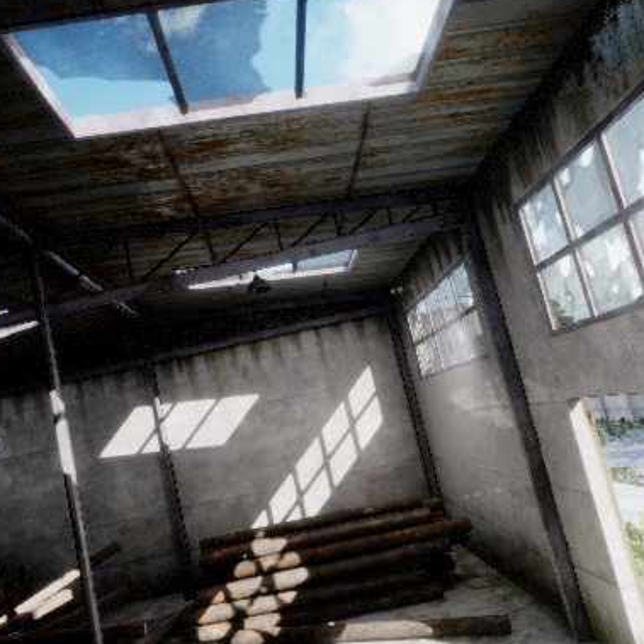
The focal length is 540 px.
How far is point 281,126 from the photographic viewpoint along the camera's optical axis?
24.4 feet

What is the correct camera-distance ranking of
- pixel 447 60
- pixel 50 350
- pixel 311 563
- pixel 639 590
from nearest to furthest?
pixel 447 60 < pixel 639 590 < pixel 50 350 < pixel 311 563

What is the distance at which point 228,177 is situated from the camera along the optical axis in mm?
8600

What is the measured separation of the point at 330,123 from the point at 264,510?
12.6 meters

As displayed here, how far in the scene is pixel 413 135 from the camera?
829cm

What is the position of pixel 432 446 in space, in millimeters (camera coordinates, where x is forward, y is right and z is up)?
(16605, 3195, -3772)

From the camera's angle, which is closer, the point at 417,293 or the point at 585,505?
the point at 585,505

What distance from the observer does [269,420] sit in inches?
672

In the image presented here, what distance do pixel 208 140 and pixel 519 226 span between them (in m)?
4.85

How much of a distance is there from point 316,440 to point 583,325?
35.1ft

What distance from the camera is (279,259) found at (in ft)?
32.5

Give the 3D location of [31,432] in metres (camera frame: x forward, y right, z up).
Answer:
(16.51, -9.53, -3.63)

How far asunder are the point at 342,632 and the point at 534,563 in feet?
12.9

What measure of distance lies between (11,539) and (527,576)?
1488 cm

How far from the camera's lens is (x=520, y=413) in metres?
9.64

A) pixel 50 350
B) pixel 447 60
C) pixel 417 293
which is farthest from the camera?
pixel 417 293

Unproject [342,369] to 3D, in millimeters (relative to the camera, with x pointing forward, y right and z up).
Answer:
(17531, 549, -1579)

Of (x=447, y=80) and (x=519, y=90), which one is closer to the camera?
(x=447, y=80)

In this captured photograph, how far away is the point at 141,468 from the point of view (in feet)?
54.2

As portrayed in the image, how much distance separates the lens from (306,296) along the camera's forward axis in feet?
57.3

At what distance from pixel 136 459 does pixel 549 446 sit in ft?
40.5

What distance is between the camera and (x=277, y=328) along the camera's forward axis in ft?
57.3

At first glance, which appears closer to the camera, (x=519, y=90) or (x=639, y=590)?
(x=519, y=90)
